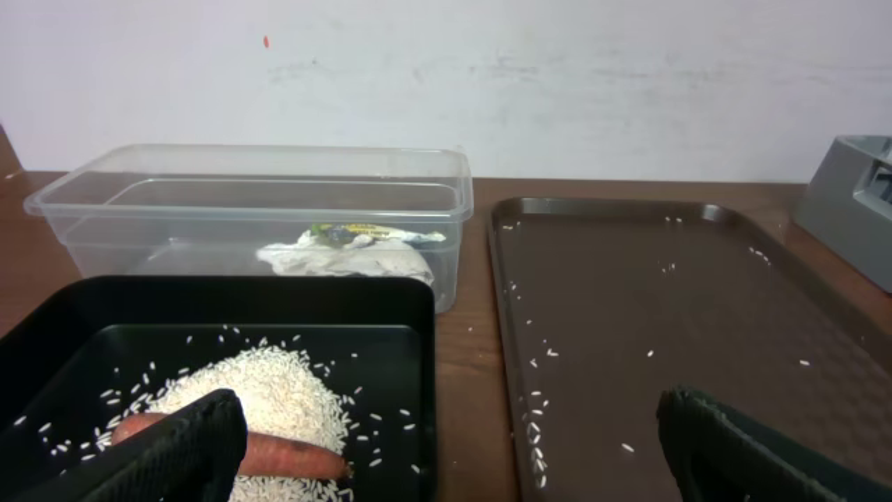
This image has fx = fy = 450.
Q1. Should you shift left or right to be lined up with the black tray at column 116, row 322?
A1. Left.

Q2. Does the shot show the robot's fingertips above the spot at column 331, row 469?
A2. Yes.

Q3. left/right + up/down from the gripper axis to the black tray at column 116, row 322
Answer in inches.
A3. The gripper should go 10.1 inches left and 5.1 inches down.

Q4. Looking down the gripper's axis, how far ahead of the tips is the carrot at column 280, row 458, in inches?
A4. Looks like 3.8 inches.

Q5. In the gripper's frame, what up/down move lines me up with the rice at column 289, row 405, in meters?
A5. The gripper's vertical error to the rice at column 289, row 405, expressed in its own frame, is 0.143 meters down.

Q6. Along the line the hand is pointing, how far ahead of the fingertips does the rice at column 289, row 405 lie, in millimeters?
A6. About 145 millimeters.

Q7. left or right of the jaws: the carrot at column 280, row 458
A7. Left for the carrot at column 280, row 458.

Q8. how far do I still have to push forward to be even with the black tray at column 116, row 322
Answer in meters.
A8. Still 0.214 meters.

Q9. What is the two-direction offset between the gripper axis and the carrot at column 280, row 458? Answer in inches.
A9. The in-plane displacement from the gripper axis to the carrot at column 280, row 458 amounts to 3.5 inches left and 5.2 inches down.

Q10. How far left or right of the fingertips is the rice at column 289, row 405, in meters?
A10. It's 0.102 meters left.

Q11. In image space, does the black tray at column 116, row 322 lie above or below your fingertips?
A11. In the image, the black tray at column 116, row 322 is above the fingertips.

